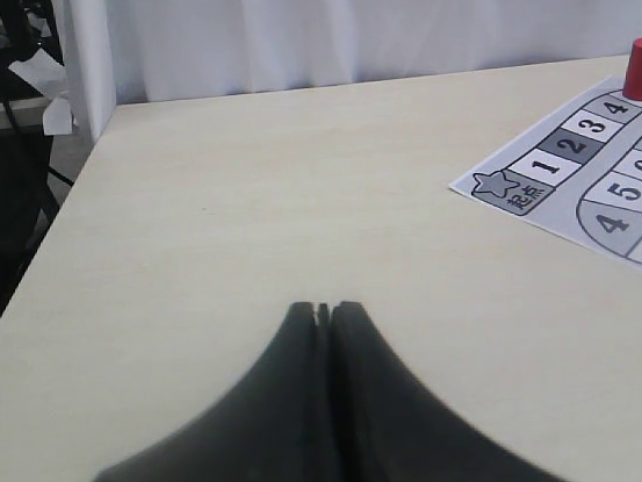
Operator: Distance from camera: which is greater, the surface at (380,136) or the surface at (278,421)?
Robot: surface at (380,136)
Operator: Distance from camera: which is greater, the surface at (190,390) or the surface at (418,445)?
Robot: surface at (190,390)
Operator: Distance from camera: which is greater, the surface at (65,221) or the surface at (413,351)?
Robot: surface at (65,221)
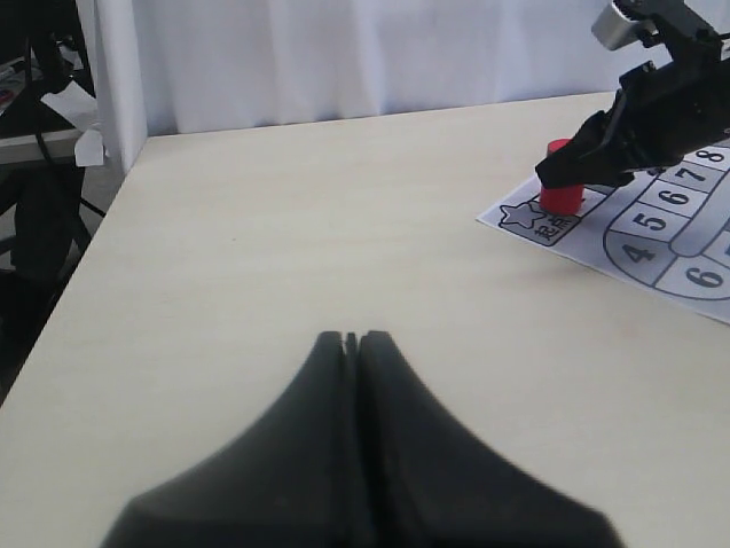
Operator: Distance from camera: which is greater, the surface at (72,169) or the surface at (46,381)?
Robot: surface at (72,169)
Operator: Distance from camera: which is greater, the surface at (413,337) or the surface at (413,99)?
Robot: surface at (413,99)
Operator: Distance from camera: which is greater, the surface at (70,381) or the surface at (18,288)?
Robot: surface at (18,288)
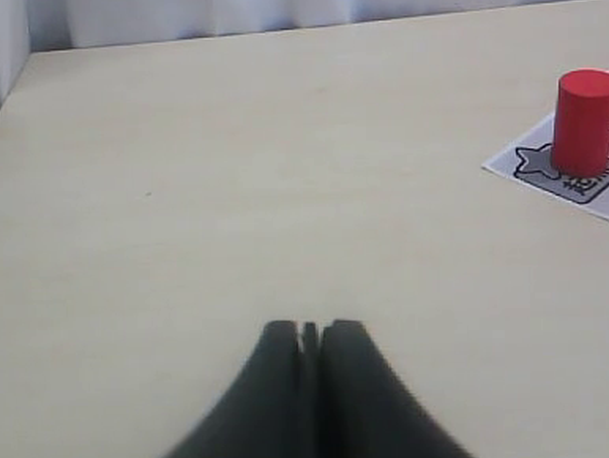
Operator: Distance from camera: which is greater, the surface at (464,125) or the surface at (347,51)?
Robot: surface at (347,51)
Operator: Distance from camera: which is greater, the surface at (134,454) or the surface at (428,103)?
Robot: surface at (428,103)
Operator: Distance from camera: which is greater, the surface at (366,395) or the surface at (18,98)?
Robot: surface at (18,98)
